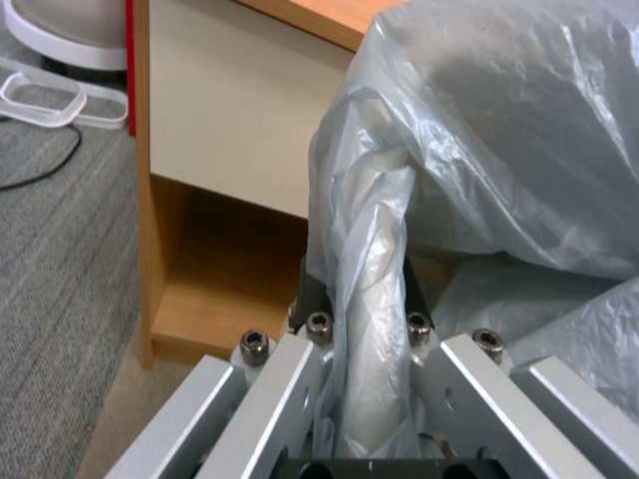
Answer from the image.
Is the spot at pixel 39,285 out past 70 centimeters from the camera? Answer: No.
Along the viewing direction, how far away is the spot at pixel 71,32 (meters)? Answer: I'd say 0.802 meters.
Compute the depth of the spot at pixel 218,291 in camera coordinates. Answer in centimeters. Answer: It's about 53.7 centimeters away.
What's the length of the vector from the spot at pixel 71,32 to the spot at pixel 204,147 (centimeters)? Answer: Around 76.8 centimeters, point to point.
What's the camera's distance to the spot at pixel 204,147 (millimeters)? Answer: Looks like 322 millimeters.
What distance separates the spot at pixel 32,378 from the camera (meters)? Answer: 0.440 meters.
